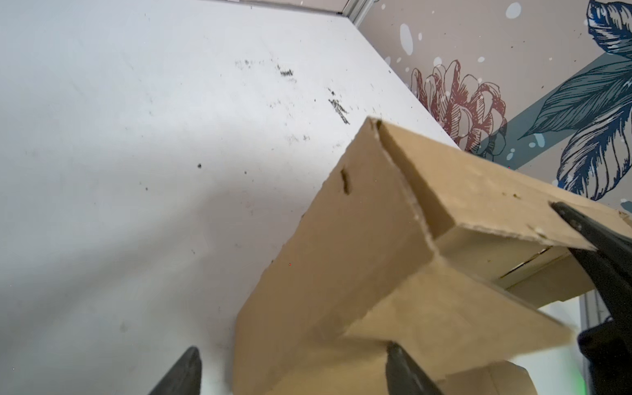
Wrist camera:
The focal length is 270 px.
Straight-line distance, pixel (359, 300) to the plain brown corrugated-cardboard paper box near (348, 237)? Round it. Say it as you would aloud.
two centimetres
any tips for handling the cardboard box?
grip it gently so the thin cardboard doesn't crush or bend.
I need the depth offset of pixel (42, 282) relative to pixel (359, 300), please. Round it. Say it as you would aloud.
six centimetres
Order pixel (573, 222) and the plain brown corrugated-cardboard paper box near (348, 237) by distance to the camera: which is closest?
the plain brown corrugated-cardboard paper box near (348, 237)
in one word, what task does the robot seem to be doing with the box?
folding
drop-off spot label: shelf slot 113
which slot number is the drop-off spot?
it's slot 113.
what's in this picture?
a brown cardboard box with open flaps sits on a scuffed white surface, with black gripper parts at the edges and a floral-patterned wall behind.
